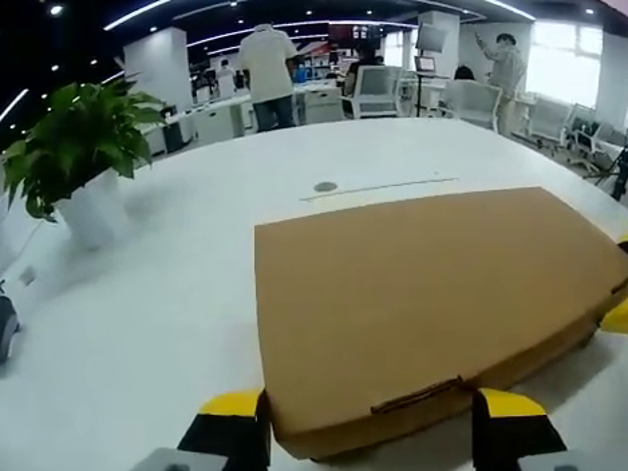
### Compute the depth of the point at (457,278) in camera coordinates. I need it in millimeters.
139 millimeters

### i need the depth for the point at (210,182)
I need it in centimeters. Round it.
60 centimeters

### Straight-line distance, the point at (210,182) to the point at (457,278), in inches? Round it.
23 inches

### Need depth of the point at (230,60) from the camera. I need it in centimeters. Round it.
516 centimeters

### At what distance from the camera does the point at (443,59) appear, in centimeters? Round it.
477 centimeters

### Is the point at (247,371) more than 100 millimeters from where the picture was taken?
yes

